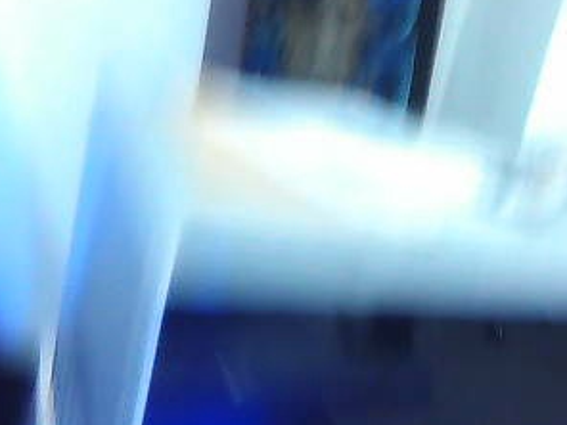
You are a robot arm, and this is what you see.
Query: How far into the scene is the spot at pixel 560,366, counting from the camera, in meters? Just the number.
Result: 0.482
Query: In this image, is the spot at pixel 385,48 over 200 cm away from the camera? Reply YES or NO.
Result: NO
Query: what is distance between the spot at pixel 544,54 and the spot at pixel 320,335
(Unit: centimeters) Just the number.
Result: 55.8
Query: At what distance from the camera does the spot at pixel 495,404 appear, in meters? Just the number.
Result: 0.480
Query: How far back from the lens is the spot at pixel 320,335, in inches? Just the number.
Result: 17.0
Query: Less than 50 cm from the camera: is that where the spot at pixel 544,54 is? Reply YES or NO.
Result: NO
